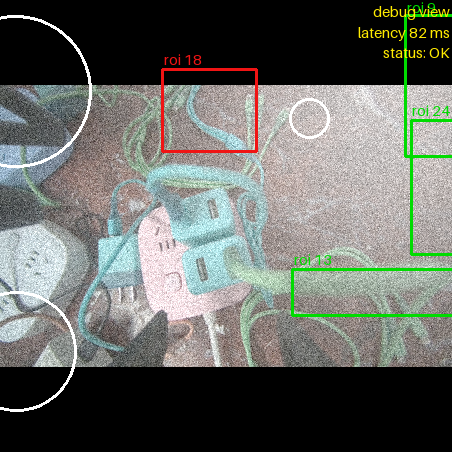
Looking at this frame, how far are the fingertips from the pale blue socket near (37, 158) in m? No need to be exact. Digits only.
0.26
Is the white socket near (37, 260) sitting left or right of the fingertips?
left
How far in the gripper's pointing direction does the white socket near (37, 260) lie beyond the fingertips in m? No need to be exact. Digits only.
0.06
